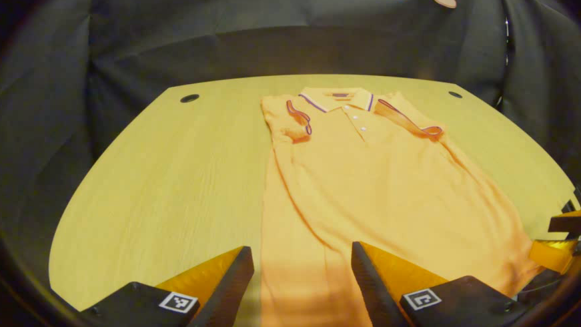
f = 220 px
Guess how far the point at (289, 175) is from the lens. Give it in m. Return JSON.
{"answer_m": 0.285}
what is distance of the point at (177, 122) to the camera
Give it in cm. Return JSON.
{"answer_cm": 45.0}
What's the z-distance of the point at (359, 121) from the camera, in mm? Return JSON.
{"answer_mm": 406}
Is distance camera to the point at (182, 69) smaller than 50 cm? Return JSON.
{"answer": false}
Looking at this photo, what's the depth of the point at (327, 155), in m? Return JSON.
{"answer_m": 0.330}
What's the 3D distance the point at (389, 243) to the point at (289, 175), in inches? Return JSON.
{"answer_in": 6.3}
